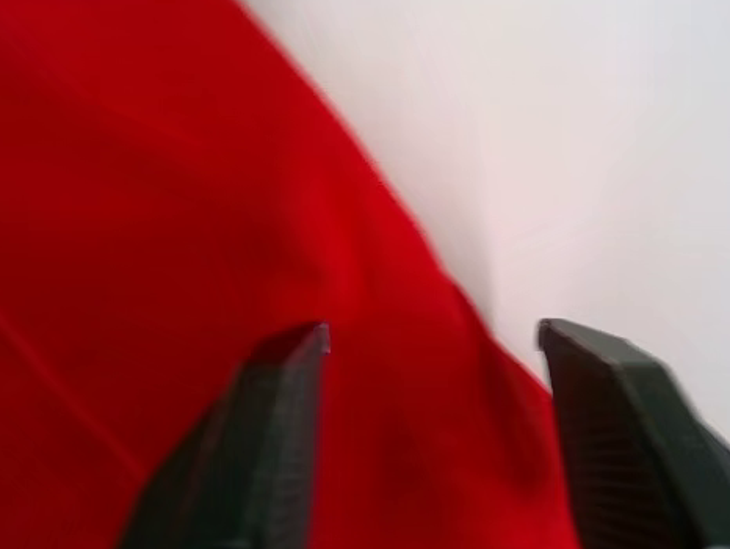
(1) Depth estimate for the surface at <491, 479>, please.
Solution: 9.0 cm
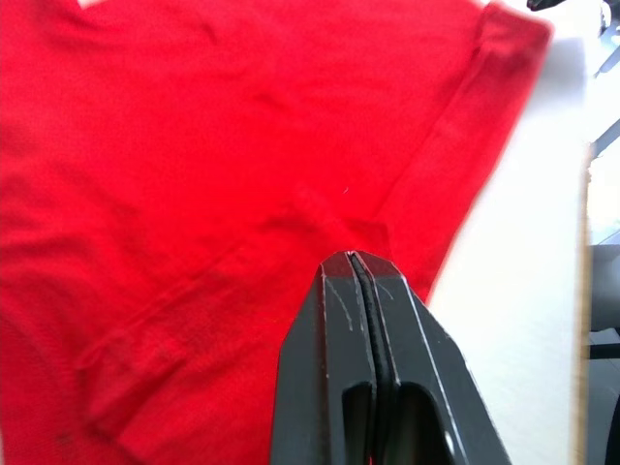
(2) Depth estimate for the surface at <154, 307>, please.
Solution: 14.8 cm
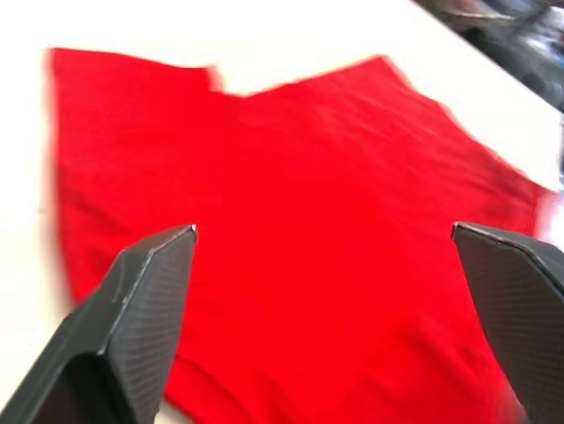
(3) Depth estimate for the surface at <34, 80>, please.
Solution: 22.6 cm
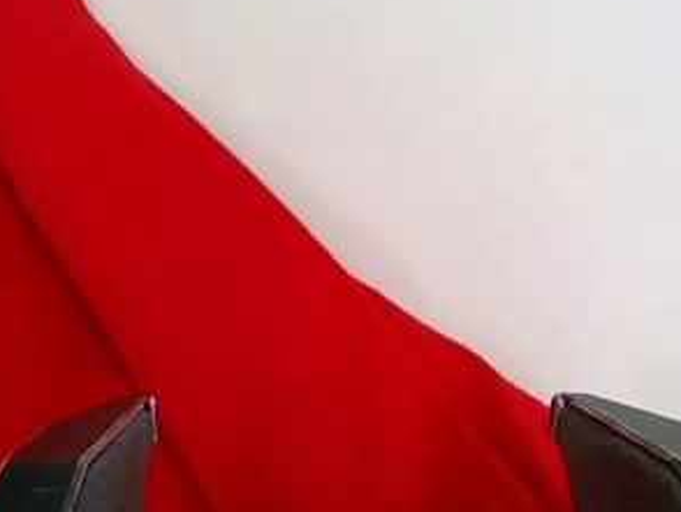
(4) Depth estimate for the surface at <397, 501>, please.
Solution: 9.5 cm
